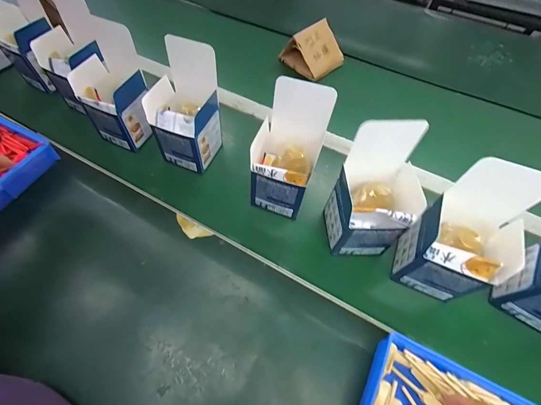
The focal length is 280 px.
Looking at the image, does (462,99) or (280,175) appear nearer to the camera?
(280,175)

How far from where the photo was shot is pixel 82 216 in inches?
16.49

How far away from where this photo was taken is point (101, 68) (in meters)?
0.446

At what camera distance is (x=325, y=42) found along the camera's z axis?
638mm

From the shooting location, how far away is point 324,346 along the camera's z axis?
0.361 meters

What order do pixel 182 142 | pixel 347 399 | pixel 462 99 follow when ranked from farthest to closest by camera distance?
pixel 462 99, pixel 182 142, pixel 347 399

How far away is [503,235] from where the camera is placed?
359 mm

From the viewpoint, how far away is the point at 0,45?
1.571 feet

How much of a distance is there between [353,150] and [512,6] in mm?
1930

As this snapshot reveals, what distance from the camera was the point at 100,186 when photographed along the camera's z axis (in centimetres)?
44.5

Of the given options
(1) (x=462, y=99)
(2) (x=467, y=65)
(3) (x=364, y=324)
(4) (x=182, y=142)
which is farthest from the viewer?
(2) (x=467, y=65)

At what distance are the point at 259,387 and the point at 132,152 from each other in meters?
0.431

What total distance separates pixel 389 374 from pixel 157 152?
0.479m

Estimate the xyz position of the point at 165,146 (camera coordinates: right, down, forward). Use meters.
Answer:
(-0.177, -0.093, 0.457)

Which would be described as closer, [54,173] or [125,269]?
[125,269]

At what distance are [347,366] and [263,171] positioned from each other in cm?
27.2

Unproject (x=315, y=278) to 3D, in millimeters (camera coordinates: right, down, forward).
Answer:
(69, 118, 437)

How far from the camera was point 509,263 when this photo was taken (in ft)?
1.068

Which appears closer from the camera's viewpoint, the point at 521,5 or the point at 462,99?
the point at 462,99

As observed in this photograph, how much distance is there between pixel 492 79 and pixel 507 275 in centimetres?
56.5

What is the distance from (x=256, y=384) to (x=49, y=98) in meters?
0.674

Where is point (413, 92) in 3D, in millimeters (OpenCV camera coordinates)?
(316, -246, 650)

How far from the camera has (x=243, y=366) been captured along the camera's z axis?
34.7 centimetres
